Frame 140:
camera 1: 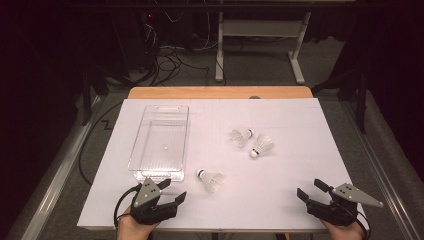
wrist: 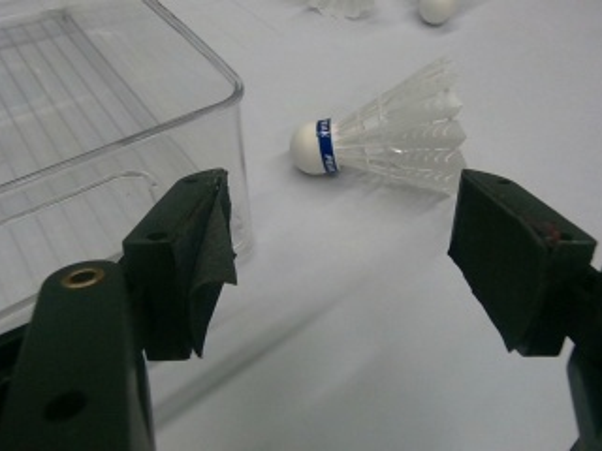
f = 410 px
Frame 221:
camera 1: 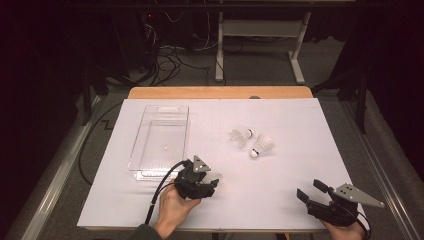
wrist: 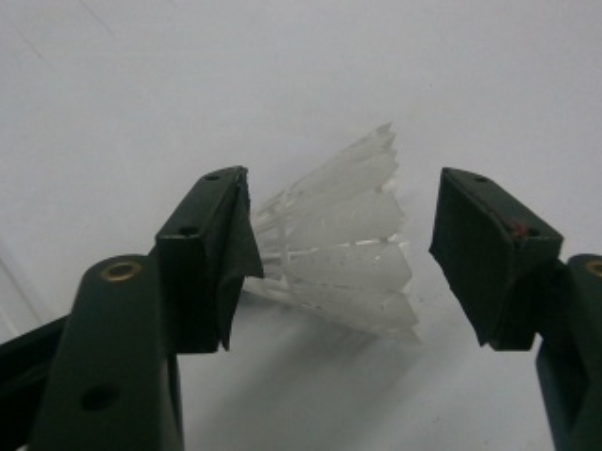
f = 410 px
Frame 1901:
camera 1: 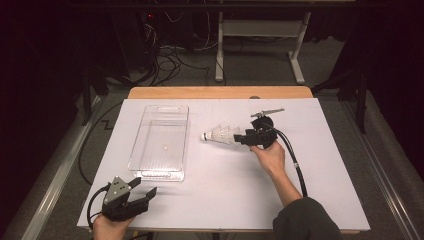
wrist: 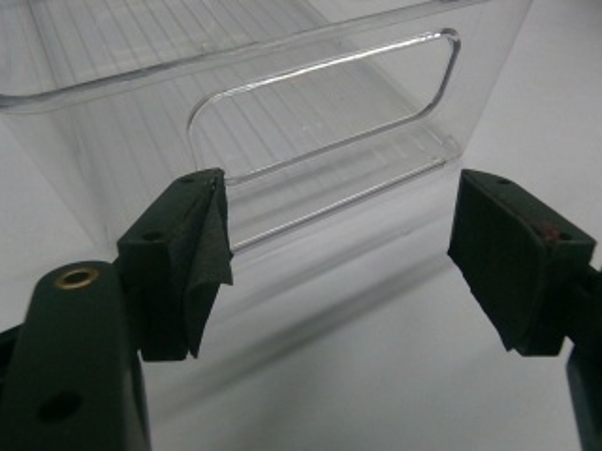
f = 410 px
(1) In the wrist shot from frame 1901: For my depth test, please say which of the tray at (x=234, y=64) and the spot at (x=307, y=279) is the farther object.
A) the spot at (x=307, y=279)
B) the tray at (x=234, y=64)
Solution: A
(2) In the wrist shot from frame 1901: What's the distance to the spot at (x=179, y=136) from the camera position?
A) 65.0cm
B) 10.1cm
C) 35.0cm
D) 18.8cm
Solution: B
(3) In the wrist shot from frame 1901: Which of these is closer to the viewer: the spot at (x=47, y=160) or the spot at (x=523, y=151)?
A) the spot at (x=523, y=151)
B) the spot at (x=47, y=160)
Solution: B
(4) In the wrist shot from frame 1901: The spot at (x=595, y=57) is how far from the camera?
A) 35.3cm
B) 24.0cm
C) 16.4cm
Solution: B
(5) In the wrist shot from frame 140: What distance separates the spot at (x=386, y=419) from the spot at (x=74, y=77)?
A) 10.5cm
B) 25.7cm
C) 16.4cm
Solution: B
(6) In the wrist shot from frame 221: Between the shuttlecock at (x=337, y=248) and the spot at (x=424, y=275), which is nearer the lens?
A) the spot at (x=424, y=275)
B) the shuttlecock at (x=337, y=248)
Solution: B
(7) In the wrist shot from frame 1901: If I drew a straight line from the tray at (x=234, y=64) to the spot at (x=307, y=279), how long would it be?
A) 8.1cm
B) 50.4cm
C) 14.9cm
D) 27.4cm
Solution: A
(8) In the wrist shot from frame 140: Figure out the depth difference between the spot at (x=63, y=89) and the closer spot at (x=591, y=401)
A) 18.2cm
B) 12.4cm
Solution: A
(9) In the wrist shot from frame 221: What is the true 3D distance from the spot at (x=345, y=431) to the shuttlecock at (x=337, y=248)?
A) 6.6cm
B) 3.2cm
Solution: A
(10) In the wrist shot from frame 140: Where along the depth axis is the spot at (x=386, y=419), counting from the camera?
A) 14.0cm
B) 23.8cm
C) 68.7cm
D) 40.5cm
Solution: A
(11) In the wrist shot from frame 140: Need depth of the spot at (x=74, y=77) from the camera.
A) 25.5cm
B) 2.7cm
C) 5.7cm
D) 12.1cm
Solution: A
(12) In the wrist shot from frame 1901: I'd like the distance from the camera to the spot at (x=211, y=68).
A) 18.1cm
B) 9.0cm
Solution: B
